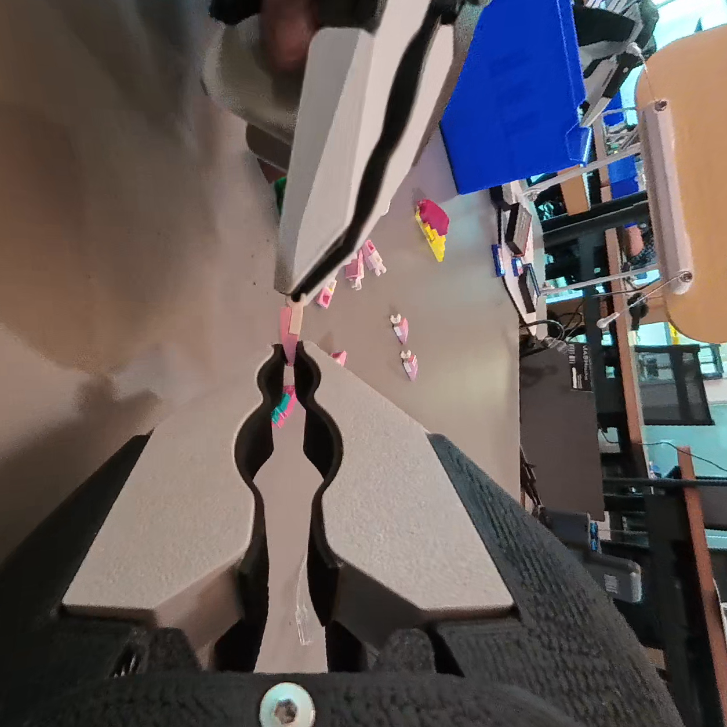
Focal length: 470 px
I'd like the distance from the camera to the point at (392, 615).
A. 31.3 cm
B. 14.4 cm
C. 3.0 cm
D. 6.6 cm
D.

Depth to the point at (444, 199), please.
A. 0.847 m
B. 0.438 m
B.

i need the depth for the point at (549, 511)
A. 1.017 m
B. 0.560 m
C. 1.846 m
B.

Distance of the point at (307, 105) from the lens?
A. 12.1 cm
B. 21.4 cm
A.

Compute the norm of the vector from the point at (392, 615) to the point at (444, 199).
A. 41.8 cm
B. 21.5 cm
A.

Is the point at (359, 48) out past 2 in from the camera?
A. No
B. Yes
B.

